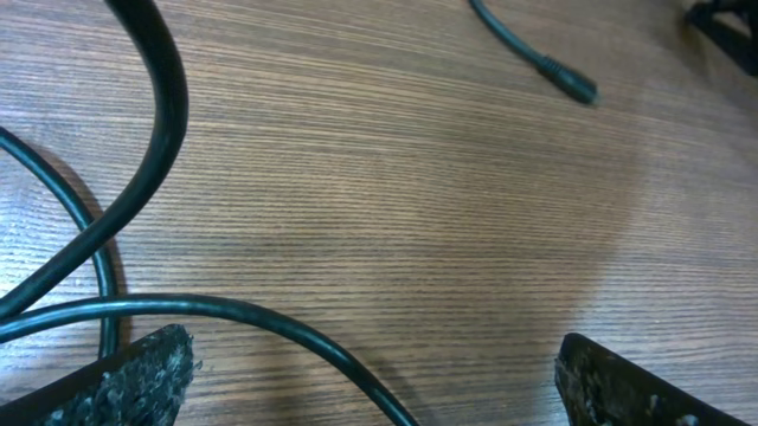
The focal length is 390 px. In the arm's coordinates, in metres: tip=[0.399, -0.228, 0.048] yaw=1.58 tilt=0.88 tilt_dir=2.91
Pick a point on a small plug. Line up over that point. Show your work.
Small plug: pixel (580, 88)
Going straight down, the gripper lands at: (338, 356)
Error right in the picture ≈ 0.141 m
Error up in the picture ≈ 0.157 m
Picture right, in the arm's axes = (cos(yaw), sin(yaw)) = (cos(1.58), sin(1.58)) = (-0.009, 1.000)
Picture up, in the arm's axes = (-sin(yaw), cos(yaw)) = (-1.000, -0.009)
Move = error right * picture right + error up * picture up = 0.141 * (-0.009, 1.000) + 0.157 * (-1.000, -0.009) = (-0.158, 0.140) m
Target = tip + move = (0.399, -0.228) + (-0.158, 0.140) = (0.241, -0.088) m
Distance to move = sqrt((-0.158)^2 + 0.140^2) = 0.211 m
Lined up before the move (within 0.02 m)? 0.211 >= 0.02, so no
